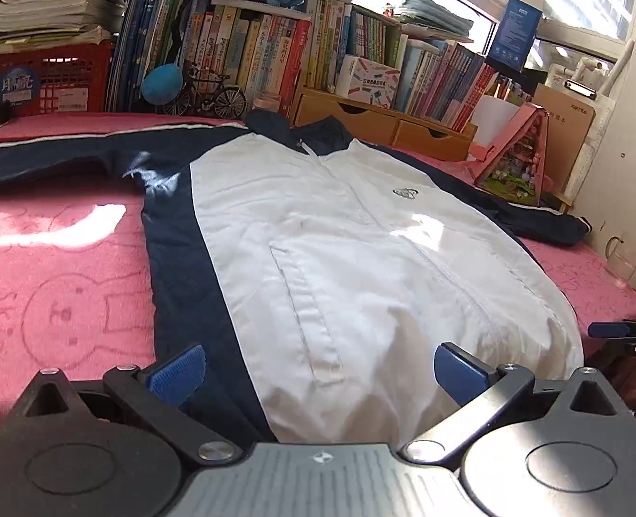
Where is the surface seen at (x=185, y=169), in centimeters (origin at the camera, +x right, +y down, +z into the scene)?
(-14.4, -9.7, 35.9)

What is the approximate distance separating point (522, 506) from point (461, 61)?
3.142 ft

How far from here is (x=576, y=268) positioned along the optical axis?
0.519m

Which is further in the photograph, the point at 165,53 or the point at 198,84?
the point at 198,84

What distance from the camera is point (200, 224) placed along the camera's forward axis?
27.5 cm

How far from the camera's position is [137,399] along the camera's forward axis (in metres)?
0.075

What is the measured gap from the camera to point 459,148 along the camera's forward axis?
0.850 meters

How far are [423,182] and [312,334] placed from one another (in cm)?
41.6

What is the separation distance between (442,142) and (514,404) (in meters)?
0.861

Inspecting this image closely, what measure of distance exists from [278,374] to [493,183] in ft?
2.472

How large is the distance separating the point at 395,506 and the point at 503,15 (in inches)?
41.97

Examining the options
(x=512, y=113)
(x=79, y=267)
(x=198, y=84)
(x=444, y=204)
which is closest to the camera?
(x=79, y=267)

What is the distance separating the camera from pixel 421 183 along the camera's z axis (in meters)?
0.542

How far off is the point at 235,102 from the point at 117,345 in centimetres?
58.6

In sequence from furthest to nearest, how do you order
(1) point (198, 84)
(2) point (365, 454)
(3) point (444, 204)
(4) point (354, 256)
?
(1) point (198, 84)
(3) point (444, 204)
(4) point (354, 256)
(2) point (365, 454)

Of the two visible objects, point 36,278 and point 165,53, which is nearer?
point 36,278

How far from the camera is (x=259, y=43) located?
0.602 m

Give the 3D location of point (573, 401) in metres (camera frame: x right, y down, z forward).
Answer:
(0.064, 0.036, 0.067)

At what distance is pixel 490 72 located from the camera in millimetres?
780

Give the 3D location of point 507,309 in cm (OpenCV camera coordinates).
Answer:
(16.9, 4.5, 28.3)

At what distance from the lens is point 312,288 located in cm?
23.7

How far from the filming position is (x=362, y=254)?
0.292 m
